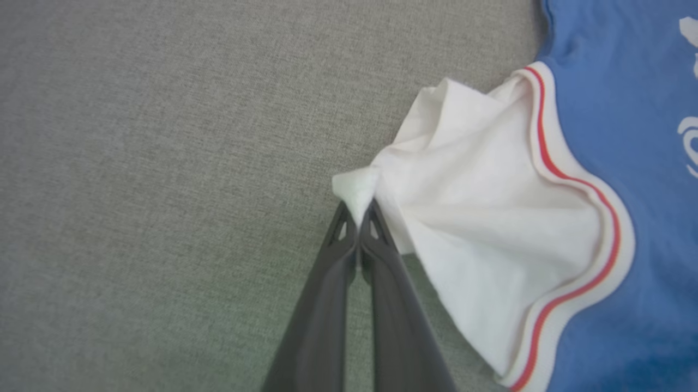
Input: How far is the spot at pixel 162,88 located from the spot at pixel 571,29? Use cm.
Output: 22.8
Input: From where this photo was taken, how far away is the spot at pixel 281,233? Use cm.
Output: 12.0
Input: Looking at this photo, what's the depth of the spot at pixel 566,105? Use cm.
Output: 13.3
Input: i need the depth for the spot at pixel 571,29
Use cm.
Output: 14.6
Input: How far away from the viewer does the spot at pixel 439,61 sit? Use cm.
Output: 14.5
